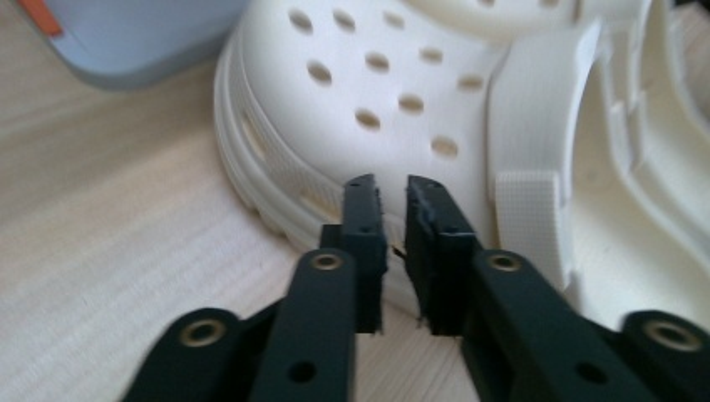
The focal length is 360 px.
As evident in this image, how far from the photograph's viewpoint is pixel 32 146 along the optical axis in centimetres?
15.1

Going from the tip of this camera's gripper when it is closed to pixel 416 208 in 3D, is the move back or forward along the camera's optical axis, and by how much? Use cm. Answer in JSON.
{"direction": "back", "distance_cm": 1.8}

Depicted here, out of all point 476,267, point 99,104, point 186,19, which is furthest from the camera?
point 186,19

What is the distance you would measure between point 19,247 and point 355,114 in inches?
5.36

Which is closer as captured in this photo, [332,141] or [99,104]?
[332,141]

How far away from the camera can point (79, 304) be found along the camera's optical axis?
0.442 ft

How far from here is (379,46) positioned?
0.13 metres

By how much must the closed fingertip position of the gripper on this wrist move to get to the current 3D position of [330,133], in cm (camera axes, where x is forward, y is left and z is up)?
(0.2, 1.7, 2.3)

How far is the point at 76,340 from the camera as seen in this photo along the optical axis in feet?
0.43

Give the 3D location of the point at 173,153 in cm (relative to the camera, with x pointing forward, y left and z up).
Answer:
(16.7, 8.4, 2.2)

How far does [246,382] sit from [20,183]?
0.486 ft

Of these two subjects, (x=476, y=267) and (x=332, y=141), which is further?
(x=332, y=141)

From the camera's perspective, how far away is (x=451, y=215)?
0.08m

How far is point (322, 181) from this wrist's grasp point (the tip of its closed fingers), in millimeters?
24

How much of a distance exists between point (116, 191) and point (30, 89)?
62 mm

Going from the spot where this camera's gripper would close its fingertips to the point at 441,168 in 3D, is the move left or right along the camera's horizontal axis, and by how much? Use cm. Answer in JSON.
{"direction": "right", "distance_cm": 1.8}

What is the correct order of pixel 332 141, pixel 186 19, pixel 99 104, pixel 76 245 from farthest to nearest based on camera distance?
pixel 186 19, pixel 99 104, pixel 76 245, pixel 332 141

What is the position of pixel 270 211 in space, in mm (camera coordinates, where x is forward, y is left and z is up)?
(152, 35, -4)

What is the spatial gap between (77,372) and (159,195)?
0.07 metres

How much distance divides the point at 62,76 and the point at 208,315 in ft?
0.56

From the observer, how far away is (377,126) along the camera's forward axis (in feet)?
0.39

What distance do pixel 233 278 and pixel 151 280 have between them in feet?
0.10

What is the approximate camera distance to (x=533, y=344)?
53mm

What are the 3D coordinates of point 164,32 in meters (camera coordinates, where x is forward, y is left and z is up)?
(0.179, 0.094, 0.084)

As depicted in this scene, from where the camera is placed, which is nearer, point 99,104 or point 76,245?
point 76,245

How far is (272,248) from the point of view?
163mm

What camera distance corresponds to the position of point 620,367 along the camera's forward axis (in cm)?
4.9
